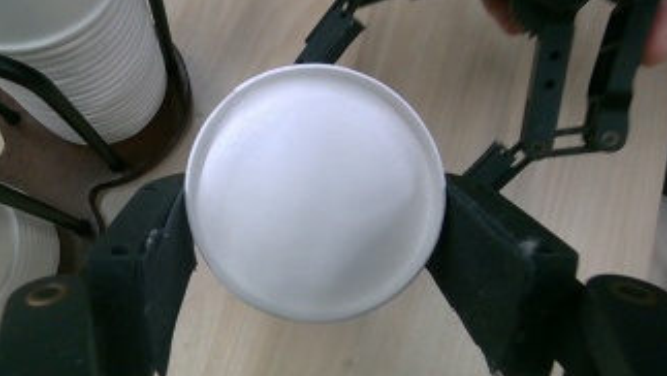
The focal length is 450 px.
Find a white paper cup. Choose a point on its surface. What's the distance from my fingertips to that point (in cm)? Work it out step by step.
Where the fingertips would meet: at (307, 207), depth ≈ 11.4 cm
White paper cup: at (314, 178), depth ≈ 9.0 cm
Forward = object depth − fingertip depth = 9.0 − 11.4 = -2.4 cm
Right of the fingertips ≈ 0.0 cm
Down from the fingertips ≈ -0.7 cm
Distance = √(forward² + right² + down²) = √((-2.4)² + 0.0² + (-0.7)²) = 2.5 cm
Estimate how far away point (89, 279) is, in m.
0.070
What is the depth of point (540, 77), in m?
0.164
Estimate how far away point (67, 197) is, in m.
0.238
